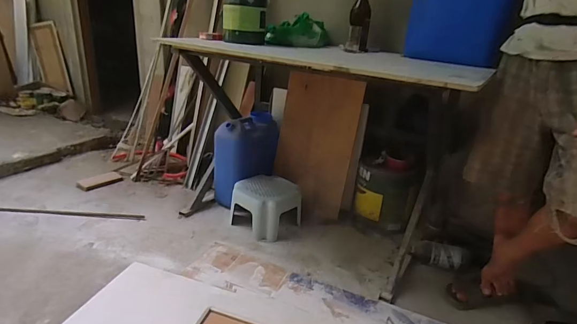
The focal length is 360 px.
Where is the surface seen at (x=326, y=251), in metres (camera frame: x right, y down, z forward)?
(0.152, 0.359, 1.439)

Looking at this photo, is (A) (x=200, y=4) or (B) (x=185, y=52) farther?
(A) (x=200, y=4)

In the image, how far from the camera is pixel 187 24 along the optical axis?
1888mm

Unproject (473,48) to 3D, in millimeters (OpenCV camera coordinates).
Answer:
(626, -384, 1204)

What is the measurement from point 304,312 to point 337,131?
802mm

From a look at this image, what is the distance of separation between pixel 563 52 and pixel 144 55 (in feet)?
7.718

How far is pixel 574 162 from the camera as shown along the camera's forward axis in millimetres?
826

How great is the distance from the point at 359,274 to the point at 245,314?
17.92 inches

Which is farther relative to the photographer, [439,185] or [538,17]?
[439,185]

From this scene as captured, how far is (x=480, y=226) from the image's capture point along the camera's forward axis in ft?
4.555

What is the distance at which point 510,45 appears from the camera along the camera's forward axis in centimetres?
102.5

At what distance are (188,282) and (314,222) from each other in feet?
2.193

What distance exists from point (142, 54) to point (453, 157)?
83.64 inches

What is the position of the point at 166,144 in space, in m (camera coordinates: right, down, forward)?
(-0.684, -0.100, 1.997)

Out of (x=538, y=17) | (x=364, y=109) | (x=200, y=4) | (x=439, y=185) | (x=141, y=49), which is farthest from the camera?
(x=141, y=49)

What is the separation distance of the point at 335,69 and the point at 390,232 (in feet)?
2.941

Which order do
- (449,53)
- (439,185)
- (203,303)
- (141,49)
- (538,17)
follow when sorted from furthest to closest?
(141,49) > (439,185) > (449,53) > (203,303) > (538,17)

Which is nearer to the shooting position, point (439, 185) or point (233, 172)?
point (439, 185)

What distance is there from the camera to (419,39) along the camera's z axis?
4.453ft

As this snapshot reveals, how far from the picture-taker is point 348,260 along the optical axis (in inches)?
54.70

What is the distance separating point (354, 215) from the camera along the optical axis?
1.685 meters

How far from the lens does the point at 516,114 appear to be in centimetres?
102.8

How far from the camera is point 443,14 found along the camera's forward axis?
1.270 metres
